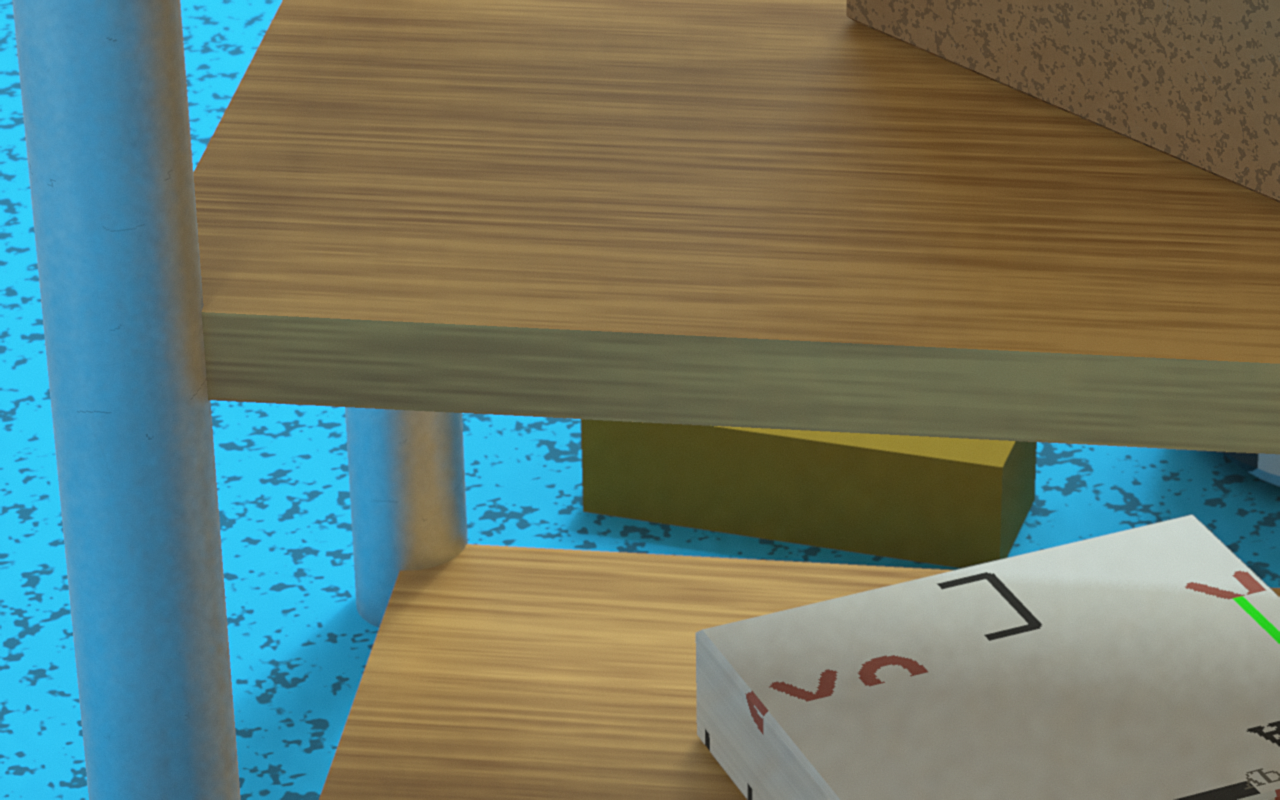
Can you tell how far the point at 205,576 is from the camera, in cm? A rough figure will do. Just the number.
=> 53
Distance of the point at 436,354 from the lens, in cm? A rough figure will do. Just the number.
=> 51
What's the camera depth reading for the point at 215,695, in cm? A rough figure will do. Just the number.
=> 54
